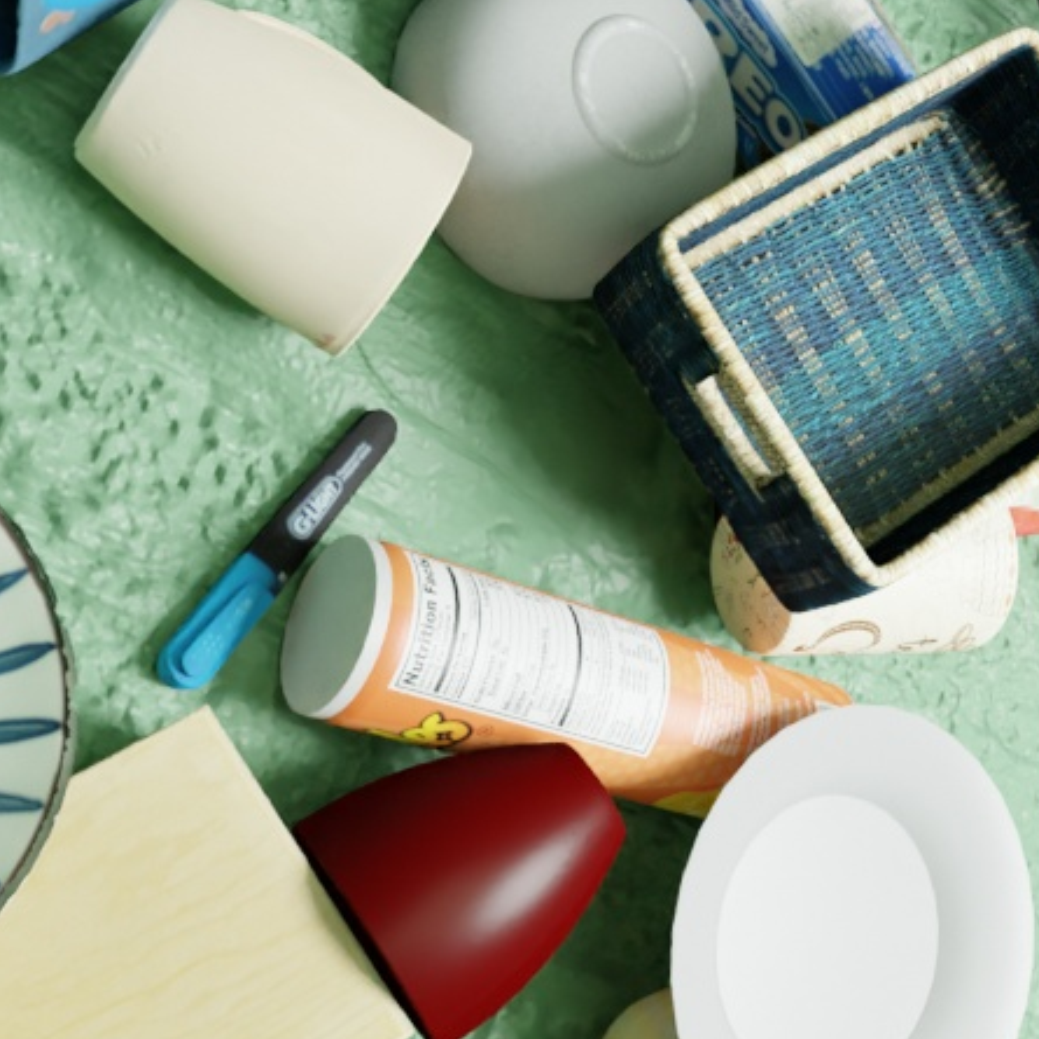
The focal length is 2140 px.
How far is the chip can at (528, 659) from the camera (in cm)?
76.1
